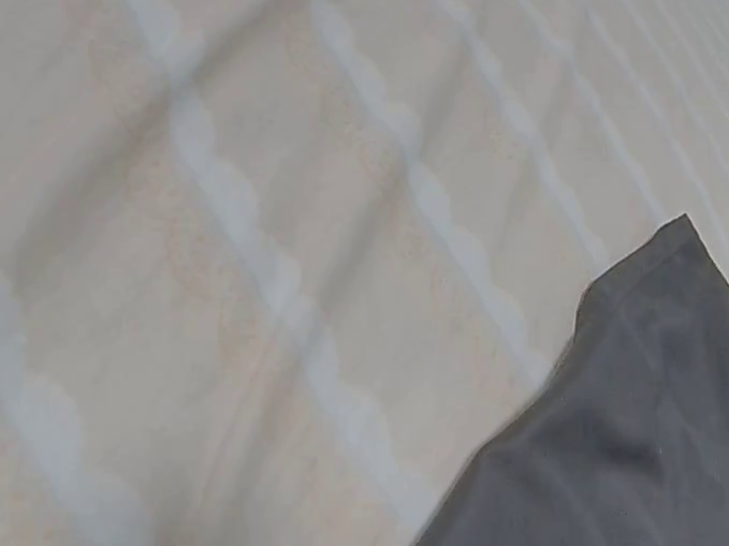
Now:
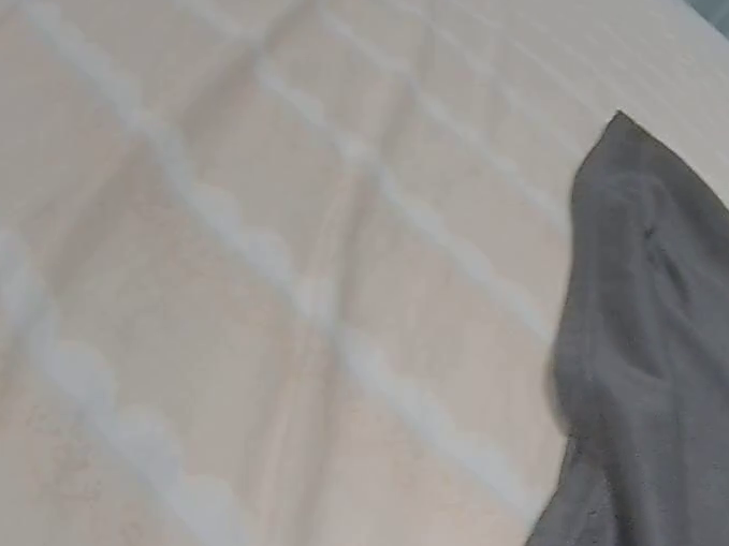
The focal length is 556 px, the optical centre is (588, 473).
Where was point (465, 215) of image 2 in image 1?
[429, 406]
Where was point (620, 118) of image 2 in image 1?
[679, 224]
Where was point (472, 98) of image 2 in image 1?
[495, 176]
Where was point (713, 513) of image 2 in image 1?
out of view
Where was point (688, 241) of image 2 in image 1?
[706, 422]
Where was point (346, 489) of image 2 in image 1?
out of view
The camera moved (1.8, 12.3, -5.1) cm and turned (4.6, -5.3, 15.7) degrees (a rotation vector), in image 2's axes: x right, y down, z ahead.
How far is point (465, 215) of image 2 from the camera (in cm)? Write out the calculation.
Match in image 1: (429, 406)
Lens distortion: too large to triangulate
Estimated depth ≈ 23.7 cm
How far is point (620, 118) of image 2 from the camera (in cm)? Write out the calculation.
Match in image 1: (679, 224)
Lens distortion: too large to triangulate
Estimated depth ≈ 36.2 cm
